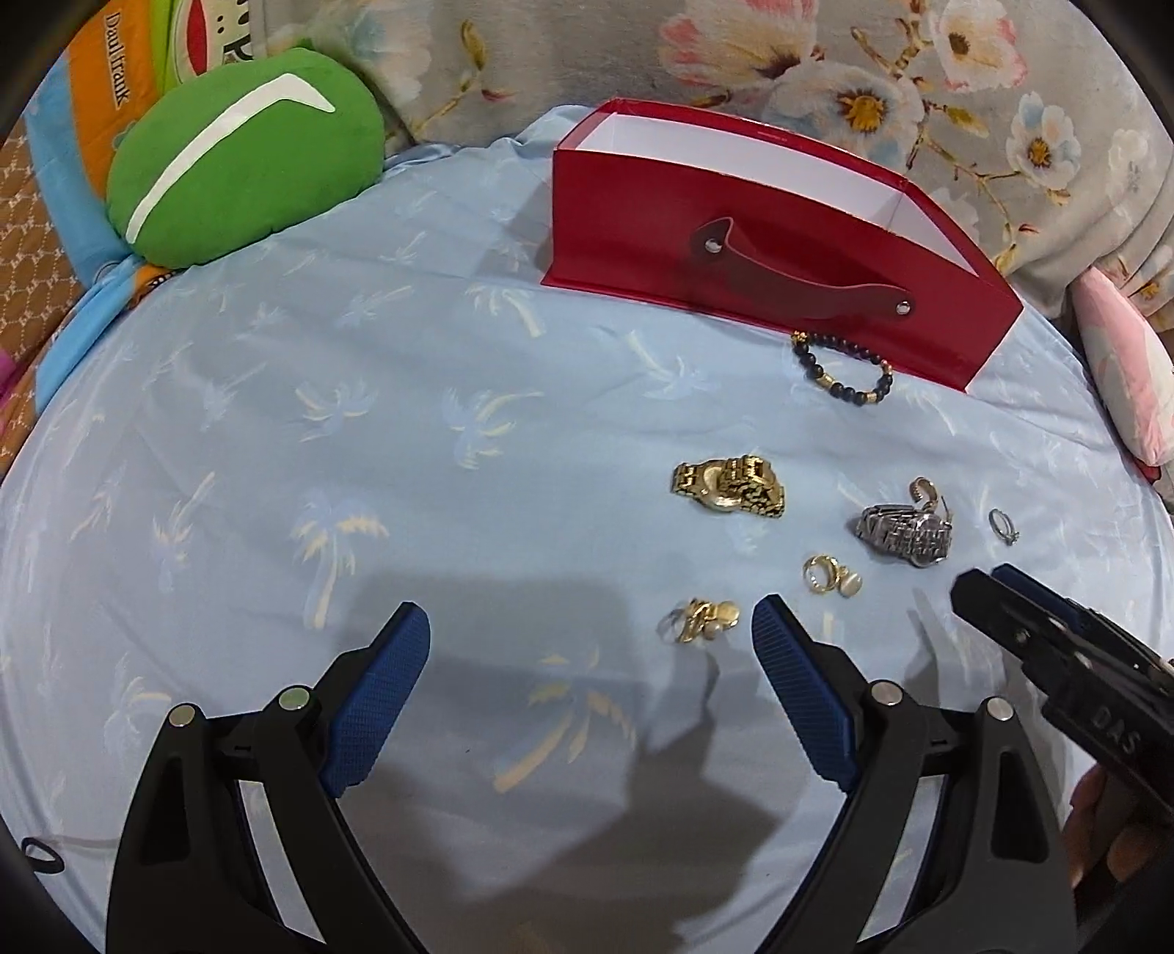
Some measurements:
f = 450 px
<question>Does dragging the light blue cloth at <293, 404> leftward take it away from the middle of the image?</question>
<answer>yes</answer>
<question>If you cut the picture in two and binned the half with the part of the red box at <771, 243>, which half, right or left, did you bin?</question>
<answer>right</answer>
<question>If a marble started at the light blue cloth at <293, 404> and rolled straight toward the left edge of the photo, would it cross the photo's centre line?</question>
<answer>no</answer>
